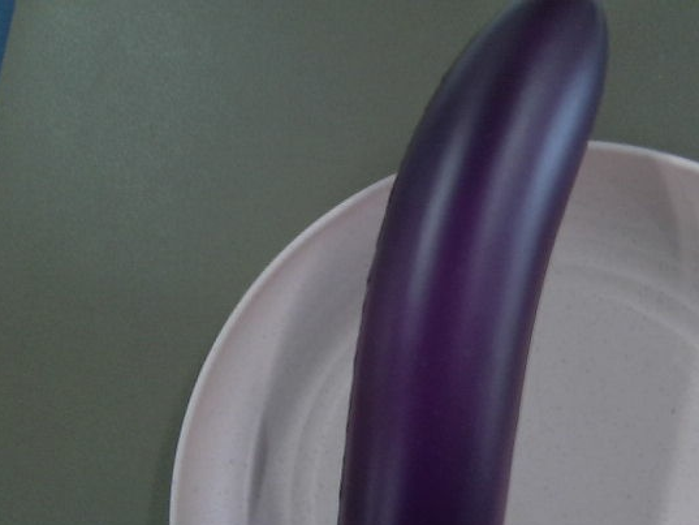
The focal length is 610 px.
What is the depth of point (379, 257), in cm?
14.2
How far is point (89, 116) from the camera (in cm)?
24.7
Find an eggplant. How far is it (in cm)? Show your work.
Position in the image: (499, 143)
Edges: (367, 290), (531, 326)
Size in pixels = √((531 - 367)² + (326 - 290)²) = 168 px
True size ≈ 3.9 cm
Depth = focal length × true size / size in pixels = 610 × 3.9 / 168 = 14.2 cm
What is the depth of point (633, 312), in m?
0.20
